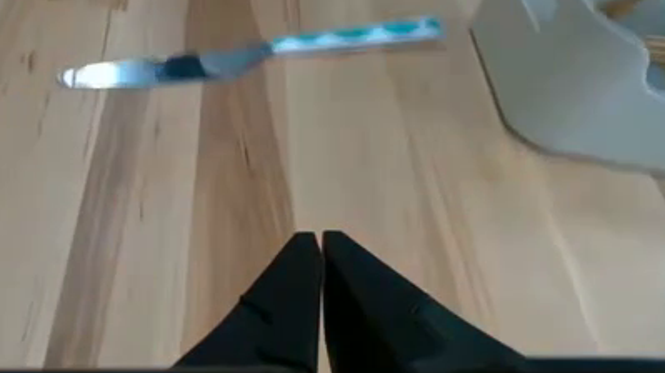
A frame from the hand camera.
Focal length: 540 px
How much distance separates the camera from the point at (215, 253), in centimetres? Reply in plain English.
The point at (215, 253) has a depth from the camera of 21.4 centimetres.
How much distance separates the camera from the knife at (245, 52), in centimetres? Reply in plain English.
The knife at (245, 52) has a depth from the camera of 28.9 centimetres.
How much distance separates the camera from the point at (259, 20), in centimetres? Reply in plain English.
The point at (259, 20) has a depth from the camera of 31.1 centimetres.
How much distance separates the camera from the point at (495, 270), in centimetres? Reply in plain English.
The point at (495, 270) has a depth from the camera of 25.9 centimetres.
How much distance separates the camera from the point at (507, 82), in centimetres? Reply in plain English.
The point at (507, 82) has a depth from the camera of 32.9 centimetres.
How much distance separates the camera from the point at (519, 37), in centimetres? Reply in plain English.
The point at (519, 37) has a depth from the camera of 32.1 centimetres.
